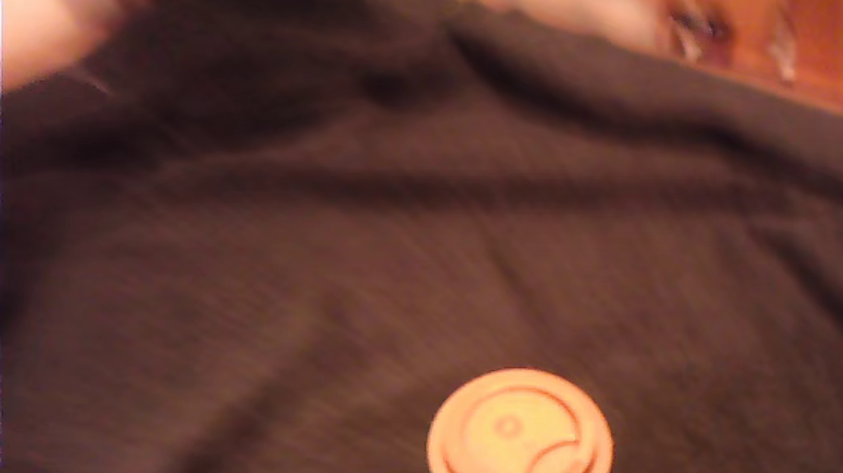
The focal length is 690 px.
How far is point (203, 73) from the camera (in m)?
0.332
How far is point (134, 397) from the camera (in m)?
0.244
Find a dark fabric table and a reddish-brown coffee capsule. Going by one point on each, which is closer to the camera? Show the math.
Dark fabric table: pixel (228, 353), depth ≈ 25.4 cm
Reddish-brown coffee capsule: pixel (520, 446), depth ≈ 10.9 cm
Depths: 10.9 < 25.4
Closer to the camera: reddish-brown coffee capsule
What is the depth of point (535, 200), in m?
0.300
